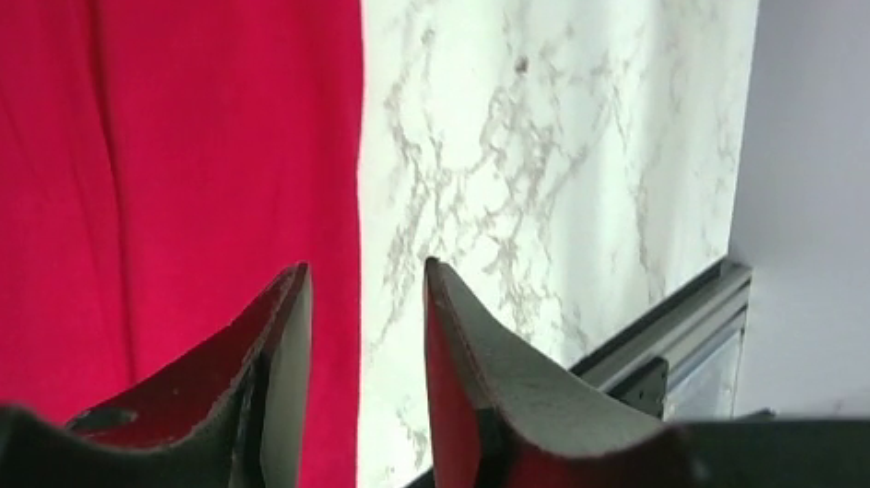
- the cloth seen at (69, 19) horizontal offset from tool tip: left by 9.5cm
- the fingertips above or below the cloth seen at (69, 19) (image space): below
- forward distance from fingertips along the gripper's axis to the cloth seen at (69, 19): 10.7cm
